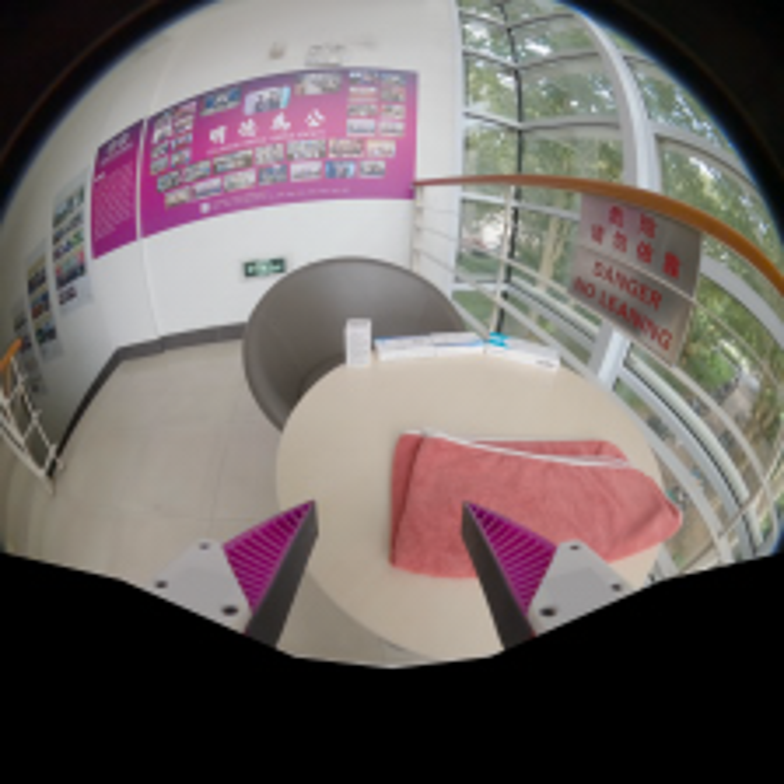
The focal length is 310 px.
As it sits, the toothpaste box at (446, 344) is two centimetres tall.
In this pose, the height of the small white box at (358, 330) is seven centimetres.
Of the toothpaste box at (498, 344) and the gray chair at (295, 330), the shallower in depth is the toothpaste box.
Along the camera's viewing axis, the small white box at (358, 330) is fifty-one centimetres out.
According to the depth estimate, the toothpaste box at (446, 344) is fifty-nine centimetres from the camera.
